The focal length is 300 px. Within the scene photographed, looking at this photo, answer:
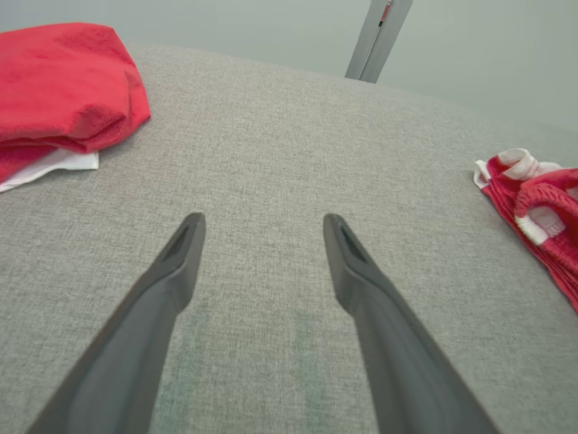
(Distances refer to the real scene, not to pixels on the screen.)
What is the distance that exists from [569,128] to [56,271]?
1069mm

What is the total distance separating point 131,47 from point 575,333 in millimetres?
434

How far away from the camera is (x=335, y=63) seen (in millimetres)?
633

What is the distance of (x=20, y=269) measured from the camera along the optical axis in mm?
123

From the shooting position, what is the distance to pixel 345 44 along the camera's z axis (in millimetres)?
607

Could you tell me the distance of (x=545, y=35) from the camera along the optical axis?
2.028 feet

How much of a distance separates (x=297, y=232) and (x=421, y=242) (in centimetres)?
8.0

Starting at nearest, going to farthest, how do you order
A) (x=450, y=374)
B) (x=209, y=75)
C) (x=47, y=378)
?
(x=450, y=374) < (x=47, y=378) < (x=209, y=75)

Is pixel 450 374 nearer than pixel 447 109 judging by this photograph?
Yes

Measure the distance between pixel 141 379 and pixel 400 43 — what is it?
0.726m

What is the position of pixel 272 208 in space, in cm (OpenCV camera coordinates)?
(-1.0, -0.5, 18.1)

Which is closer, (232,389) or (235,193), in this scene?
(232,389)

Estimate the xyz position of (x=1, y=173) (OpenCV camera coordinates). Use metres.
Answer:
(-0.159, -0.024, 0.141)

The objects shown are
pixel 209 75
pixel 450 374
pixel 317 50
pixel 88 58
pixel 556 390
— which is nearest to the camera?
pixel 450 374

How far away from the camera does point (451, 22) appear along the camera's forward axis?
590mm

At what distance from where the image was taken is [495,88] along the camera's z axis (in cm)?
69.3

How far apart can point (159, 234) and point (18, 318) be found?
2.77 inches

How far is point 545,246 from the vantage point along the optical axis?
200 millimetres

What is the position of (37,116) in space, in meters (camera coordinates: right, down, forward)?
(-0.133, -0.054, 0.137)

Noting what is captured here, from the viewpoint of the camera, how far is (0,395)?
9.6 cm

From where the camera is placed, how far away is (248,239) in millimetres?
163

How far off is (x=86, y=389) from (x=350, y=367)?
0.376 ft

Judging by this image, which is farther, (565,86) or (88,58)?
(565,86)
